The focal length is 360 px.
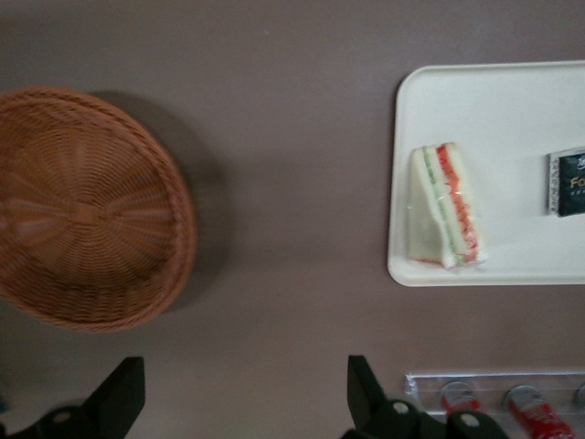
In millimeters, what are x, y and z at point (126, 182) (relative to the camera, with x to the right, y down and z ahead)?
(-204, -50, 427)

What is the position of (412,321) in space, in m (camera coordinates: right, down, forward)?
(0.164, 0.136, 0.493)

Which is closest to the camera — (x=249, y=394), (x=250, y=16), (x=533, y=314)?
(x=250, y=16)

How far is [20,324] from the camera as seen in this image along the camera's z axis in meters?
0.518

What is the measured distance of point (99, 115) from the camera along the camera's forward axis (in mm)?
365

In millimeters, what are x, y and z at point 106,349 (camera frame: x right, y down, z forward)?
(-281, 188, 526)

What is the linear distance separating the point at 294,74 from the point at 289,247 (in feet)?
0.688

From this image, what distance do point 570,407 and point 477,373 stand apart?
144mm

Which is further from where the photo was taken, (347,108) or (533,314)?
(533,314)

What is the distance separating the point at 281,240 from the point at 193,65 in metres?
0.233

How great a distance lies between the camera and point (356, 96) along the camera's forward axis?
405 millimetres

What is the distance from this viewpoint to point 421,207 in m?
0.400

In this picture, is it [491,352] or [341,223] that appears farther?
[491,352]

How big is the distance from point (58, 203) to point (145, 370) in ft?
0.902

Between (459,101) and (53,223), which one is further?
(53,223)

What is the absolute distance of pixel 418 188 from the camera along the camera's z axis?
0.409 meters

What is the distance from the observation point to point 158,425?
0.568 meters

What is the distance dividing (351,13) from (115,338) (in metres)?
0.531

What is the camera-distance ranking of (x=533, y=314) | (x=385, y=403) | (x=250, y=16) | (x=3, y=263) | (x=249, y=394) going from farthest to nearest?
(x=249, y=394)
(x=533, y=314)
(x=3, y=263)
(x=250, y=16)
(x=385, y=403)

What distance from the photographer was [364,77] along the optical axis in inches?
15.67

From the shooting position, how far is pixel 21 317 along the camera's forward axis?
514 mm

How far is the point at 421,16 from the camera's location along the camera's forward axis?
377 millimetres

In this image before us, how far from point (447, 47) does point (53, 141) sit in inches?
18.32
